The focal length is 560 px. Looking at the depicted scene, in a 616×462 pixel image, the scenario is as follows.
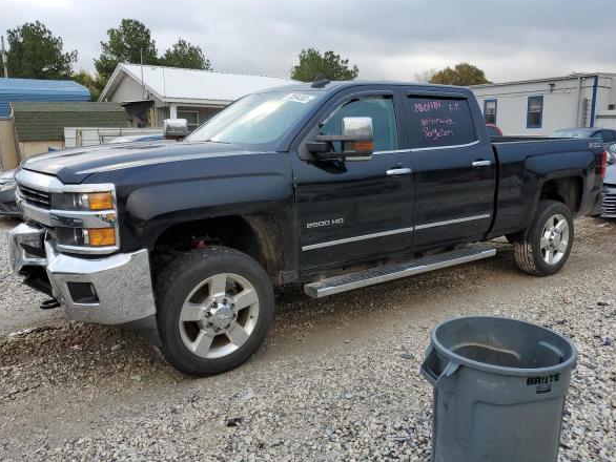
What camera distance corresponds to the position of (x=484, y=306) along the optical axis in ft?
17.2

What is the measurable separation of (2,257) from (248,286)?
16.0 feet

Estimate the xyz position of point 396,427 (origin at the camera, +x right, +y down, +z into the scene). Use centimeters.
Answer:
(50, 110, 313)

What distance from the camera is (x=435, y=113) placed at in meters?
5.08

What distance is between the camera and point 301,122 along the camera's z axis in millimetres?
4212

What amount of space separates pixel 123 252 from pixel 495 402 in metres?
2.26

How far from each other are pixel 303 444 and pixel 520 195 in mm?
3674

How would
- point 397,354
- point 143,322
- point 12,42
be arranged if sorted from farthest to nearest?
1. point 12,42
2. point 397,354
3. point 143,322

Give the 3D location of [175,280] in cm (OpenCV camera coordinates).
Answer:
(-83, 31, 352)

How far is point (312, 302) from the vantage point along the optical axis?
5.36m

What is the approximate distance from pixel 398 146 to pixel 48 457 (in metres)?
3.34

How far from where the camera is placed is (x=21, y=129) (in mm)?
17210

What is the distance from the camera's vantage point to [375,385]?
143 inches

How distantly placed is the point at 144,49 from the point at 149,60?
0.89 meters

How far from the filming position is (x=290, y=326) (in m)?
4.80

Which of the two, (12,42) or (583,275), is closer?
(583,275)

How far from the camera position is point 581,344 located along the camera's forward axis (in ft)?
13.9

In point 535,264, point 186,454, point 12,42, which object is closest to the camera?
point 186,454

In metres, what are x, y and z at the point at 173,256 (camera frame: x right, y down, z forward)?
(-0.94, 0.18, 3.96)

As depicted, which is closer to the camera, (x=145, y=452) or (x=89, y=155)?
(x=145, y=452)

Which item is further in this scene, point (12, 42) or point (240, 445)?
point (12, 42)

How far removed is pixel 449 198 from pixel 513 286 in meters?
1.55

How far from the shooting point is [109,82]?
3010 centimetres
